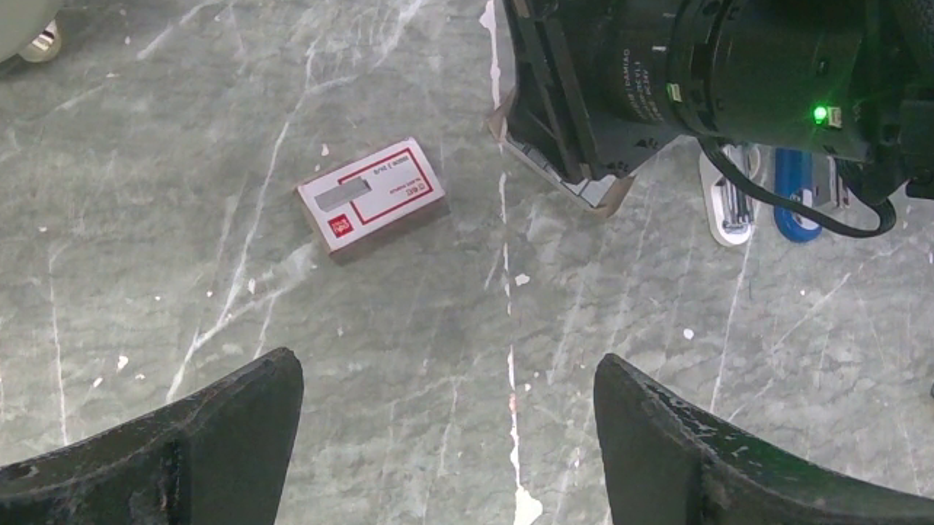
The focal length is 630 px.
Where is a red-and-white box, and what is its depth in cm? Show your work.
Location: (376, 191)
Endpoints: (310, 221), (429, 167)
Size in pixels = sqrt((429 - 310)^2 + (221 - 167)^2) = 131 px
Real size ≈ 6.9 cm
Depth = focal length * real size / size in pixels = 630 * 6.9 / 131 = 33.2 cm
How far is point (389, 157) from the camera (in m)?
0.331
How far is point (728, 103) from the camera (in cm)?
21.1
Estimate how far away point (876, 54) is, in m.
0.166
